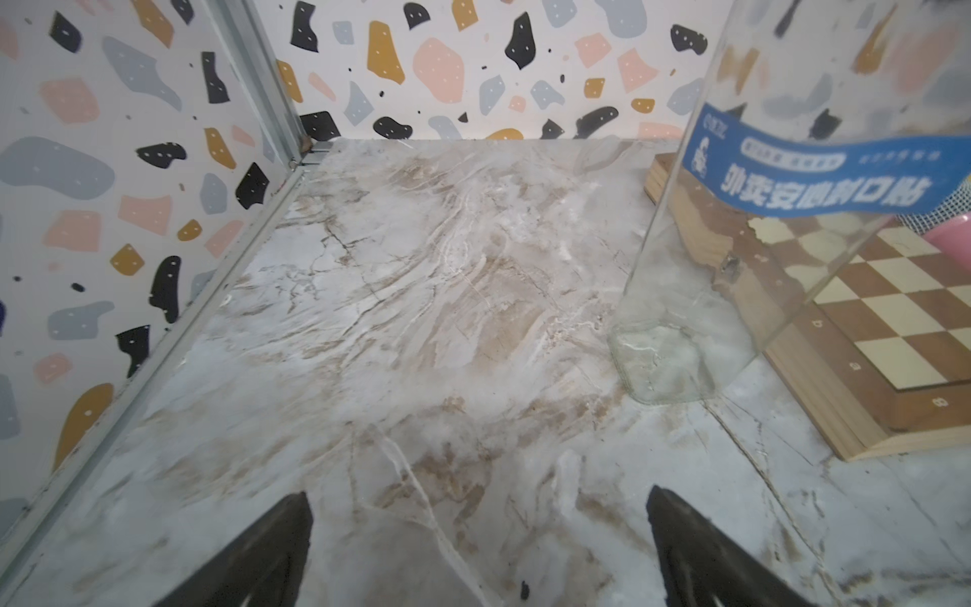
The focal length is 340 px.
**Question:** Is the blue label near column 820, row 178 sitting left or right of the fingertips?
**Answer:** right

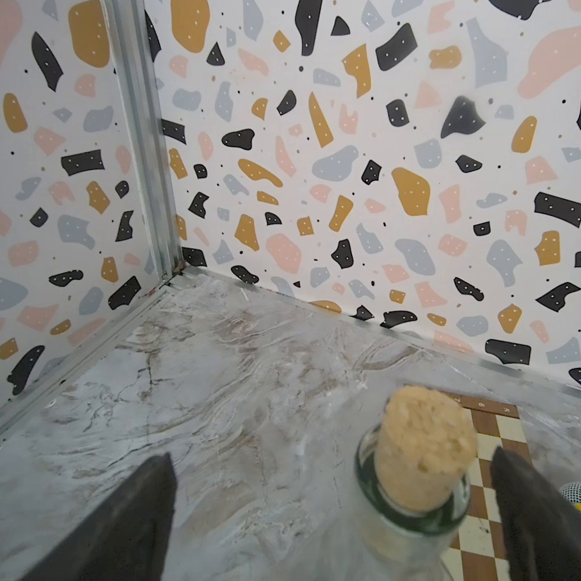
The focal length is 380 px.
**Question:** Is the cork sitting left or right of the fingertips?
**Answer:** right

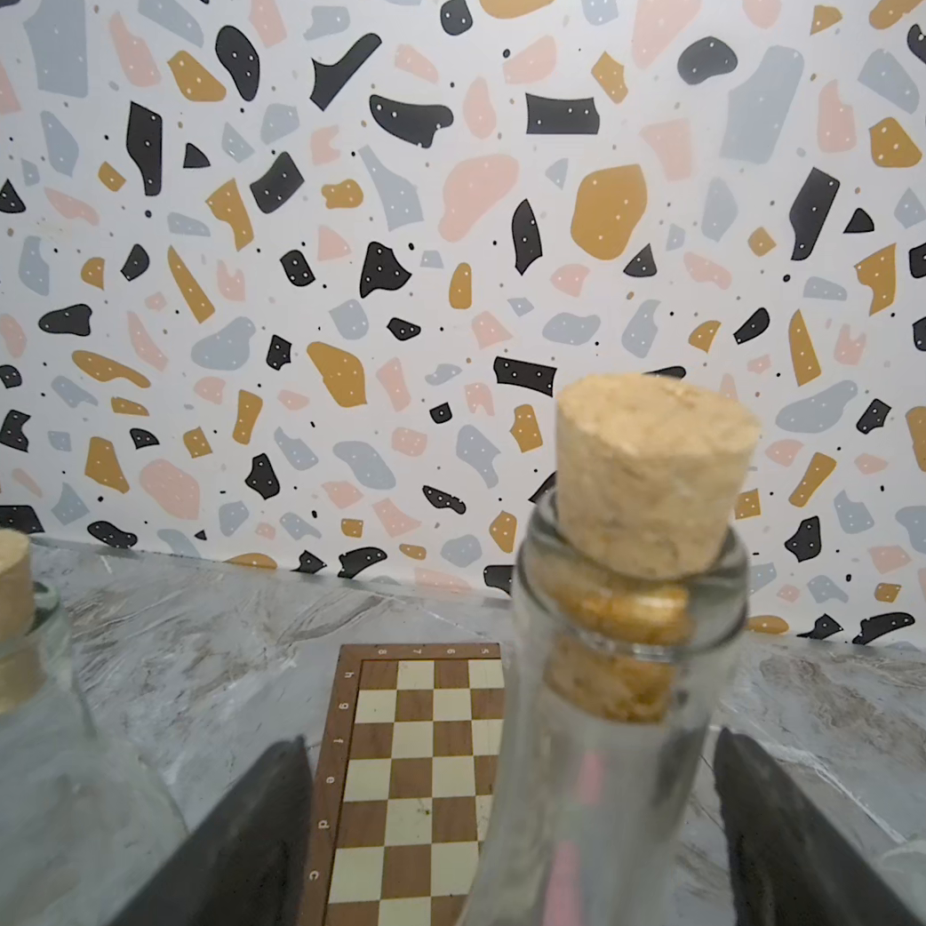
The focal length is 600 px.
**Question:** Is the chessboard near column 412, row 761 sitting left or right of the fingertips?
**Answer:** left

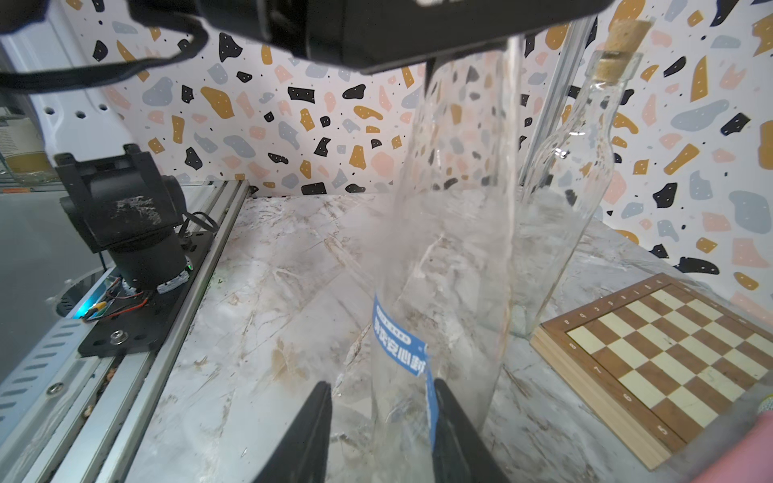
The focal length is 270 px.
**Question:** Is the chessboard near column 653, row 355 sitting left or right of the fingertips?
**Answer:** right

